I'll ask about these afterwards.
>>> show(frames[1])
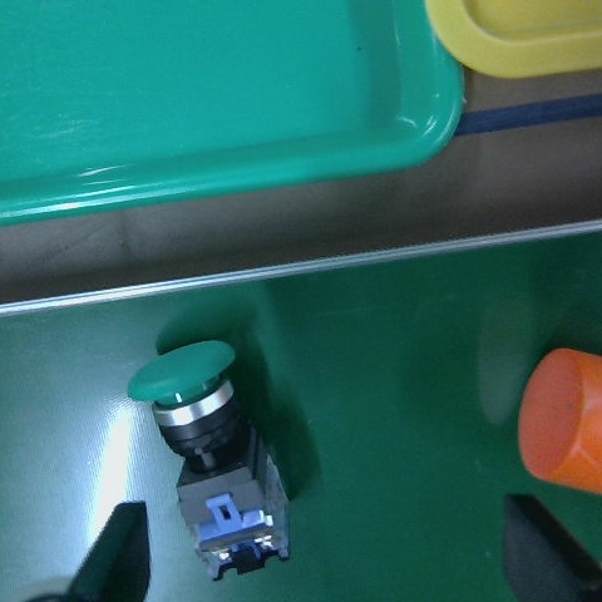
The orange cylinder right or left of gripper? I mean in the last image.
right
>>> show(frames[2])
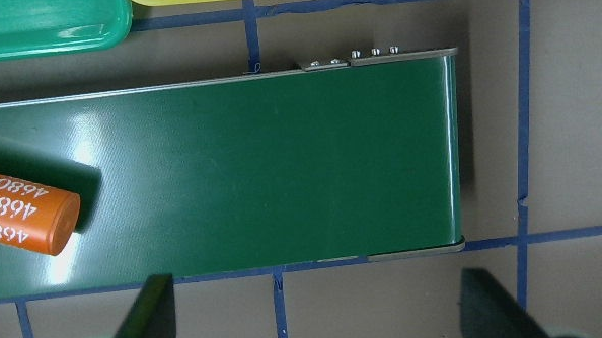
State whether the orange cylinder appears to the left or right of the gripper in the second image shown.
left
